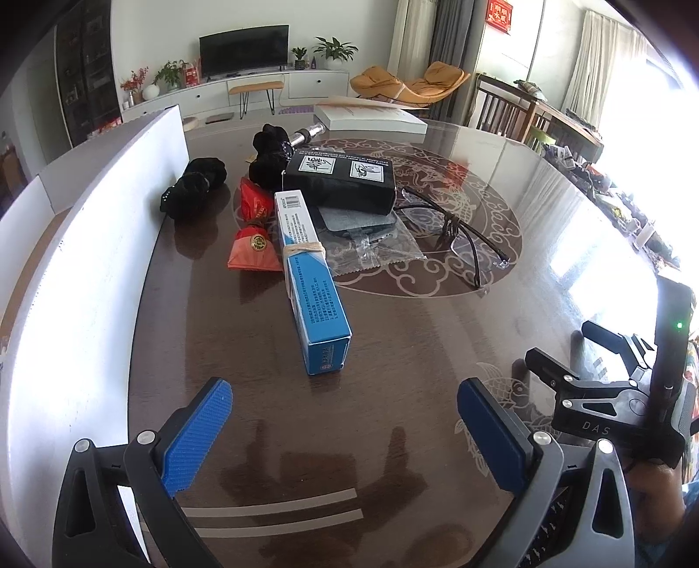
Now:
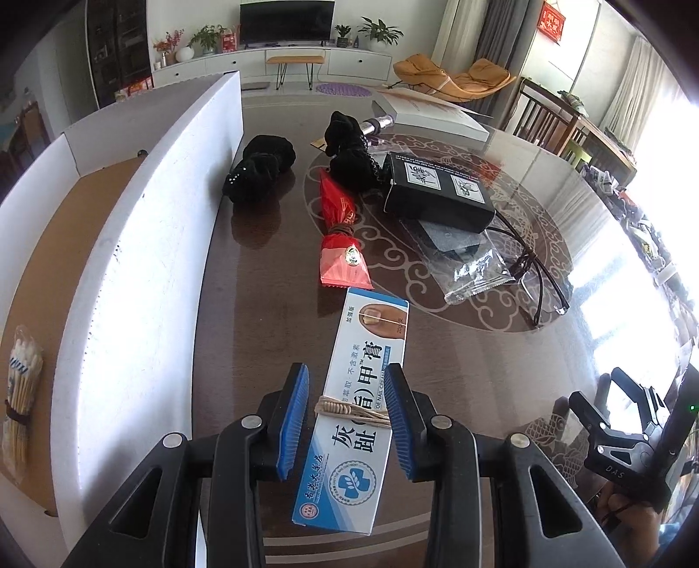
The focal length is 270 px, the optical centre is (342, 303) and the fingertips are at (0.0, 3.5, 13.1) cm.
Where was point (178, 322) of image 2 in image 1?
[117, 312]
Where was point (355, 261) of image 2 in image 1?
[261, 246]
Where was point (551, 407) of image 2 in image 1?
[505, 371]
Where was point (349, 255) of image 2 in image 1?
[255, 242]
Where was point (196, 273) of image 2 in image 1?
[136, 276]
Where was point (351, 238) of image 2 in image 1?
[259, 229]
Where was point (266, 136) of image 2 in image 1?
[201, 159]
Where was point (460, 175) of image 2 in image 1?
[364, 161]
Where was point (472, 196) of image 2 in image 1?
[369, 176]
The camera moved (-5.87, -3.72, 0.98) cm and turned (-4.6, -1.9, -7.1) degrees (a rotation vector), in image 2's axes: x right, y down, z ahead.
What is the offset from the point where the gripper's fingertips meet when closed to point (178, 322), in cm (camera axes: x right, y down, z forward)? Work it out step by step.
Same point in image 1: (117, 312)
Lens distortion: too large to triangulate
Depth ≈ 13.8 cm
Right of the camera ≈ -9.7 cm
Down from the camera ≈ 1.1 cm
Offset = (right, down, depth) - fingertips = (-9.7, 1.1, 13.8) - (0.0, 3.5, 13.1) = (-9.7, -2.4, 0.7) cm
Would the fingertips close on that exact spot? no
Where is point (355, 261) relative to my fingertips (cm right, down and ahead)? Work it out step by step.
Same point in image 1: (261, 246)
Lens distortion: small
With the camera's turn undone = (261, 246) rotated by (4.6, 1.9, 7.1) degrees = (278, 214)
Shift in x = 278 - 355 = -77 px
Pixels from centre = 278 - 342 = -64 px
Depth = (focal length × move right - pixels from centre × move ahead) / shift = (270 × (-5.87) - (-64) × 0.98) / (-77) = (-1584.9 - (-62.72)) / (-77) = -1522.18 / (-77) = 19.8 cm
Right of the camera = (x - centre x) × depth / focal length = (355 - 342) × 19.8 / 270 = 1.0 cm
Down from the camera = (y - centre y) × depth / focal length = (261 - 303) × 19.8 / 270 = -3.1 cm
Offset = (right, down, depth) - fingertips = (1.0, -3.1, 19.8) - (0.0, 3.5, 13.1) = (1.0, -6.6, 6.7) cm
Would the fingertips close on that exact spot? no
